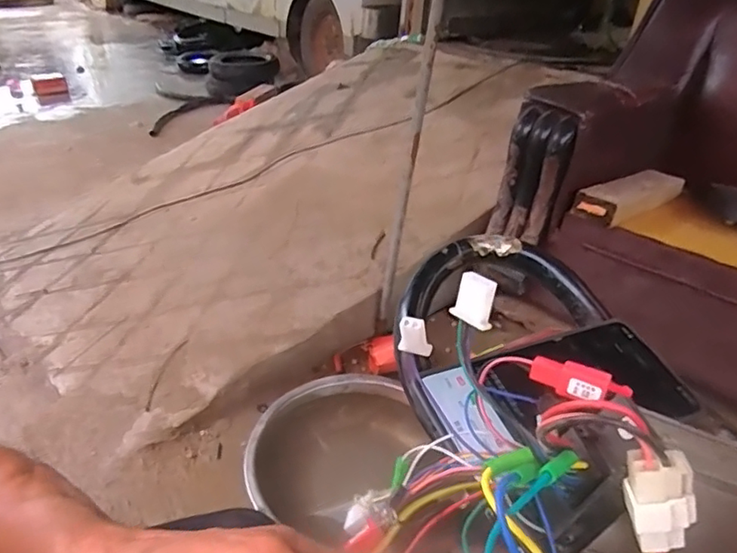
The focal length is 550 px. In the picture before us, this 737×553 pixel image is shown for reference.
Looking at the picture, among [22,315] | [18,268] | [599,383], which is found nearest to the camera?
[599,383]

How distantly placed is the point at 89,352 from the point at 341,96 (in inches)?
53.49

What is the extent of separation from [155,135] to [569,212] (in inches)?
84.89

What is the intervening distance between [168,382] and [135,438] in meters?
0.14

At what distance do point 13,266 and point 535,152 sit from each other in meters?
1.48

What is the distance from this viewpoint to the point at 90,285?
1.44m

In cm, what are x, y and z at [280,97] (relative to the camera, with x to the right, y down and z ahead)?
(-34.9, -69.9, 218.6)

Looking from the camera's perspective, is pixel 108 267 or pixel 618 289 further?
pixel 108 267

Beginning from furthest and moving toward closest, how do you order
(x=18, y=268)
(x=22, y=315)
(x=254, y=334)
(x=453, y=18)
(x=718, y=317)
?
(x=453, y=18)
(x=18, y=268)
(x=22, y=315)
(x=254, y=334)
(x=718, y=317)

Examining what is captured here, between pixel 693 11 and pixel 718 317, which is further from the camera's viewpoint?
pixel 693 11

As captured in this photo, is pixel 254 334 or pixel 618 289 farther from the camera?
pixel 254 334

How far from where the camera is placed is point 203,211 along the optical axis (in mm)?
1699

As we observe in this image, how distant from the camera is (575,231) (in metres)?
1.17

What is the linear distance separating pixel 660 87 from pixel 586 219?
14.91 inches

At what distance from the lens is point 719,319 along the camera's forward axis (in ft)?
3.33

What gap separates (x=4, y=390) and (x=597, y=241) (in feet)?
4.31

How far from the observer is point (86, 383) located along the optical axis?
3.785 feet

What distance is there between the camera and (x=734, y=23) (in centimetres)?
136.0

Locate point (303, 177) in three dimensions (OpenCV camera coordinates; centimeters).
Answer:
(-21.3, -32.0, 180.4)

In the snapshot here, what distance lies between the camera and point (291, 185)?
1776mm

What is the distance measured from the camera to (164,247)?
1.55m

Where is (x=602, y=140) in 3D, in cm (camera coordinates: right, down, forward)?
(48.5, -28.2, 121.1)

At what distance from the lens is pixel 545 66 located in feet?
6.72
